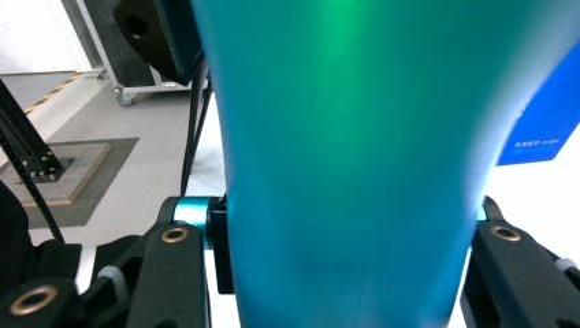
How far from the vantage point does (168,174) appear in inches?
63.16

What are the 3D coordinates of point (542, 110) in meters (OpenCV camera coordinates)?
(0.229, -0.049, 0.268)

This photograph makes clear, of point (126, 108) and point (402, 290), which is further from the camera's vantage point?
point (126, 108)

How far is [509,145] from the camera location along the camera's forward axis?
0.290 metres

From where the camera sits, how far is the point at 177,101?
2.328m

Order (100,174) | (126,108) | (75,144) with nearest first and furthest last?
1. (100,174)
2. (75,144)
3. (126,108)

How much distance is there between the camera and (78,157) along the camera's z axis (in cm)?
173.1

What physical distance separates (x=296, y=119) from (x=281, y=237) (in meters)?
0.026

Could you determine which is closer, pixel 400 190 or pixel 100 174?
pixel 400 190

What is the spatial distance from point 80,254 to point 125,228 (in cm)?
110.2

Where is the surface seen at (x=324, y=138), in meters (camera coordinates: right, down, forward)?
(0.006, -0.004, 0.048)

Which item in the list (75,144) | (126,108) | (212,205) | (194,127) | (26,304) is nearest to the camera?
(26,304)

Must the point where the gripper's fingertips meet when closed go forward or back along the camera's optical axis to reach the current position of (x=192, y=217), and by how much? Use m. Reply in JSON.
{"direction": "back", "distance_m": 0.028}

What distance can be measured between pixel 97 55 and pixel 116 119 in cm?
125.5

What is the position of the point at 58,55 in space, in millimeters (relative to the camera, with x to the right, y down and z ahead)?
(-2307, -1081, 2940)

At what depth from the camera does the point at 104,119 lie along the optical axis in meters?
2.152

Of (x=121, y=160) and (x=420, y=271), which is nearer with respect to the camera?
(x=420, y=271)

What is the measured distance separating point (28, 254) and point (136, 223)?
3.782 ft

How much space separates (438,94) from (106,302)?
0.077m

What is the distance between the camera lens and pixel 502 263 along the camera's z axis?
0.062m

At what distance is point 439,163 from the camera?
0.050m

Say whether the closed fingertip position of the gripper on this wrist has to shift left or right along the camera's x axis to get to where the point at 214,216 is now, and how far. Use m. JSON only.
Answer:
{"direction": "left", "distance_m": 0.030}

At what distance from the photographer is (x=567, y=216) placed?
0.838ft

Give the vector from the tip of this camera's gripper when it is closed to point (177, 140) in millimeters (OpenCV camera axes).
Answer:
(-719, -155, 1765)

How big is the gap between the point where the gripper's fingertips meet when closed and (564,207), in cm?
28.3

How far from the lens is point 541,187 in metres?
0.285

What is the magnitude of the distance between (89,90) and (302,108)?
10.420 feet
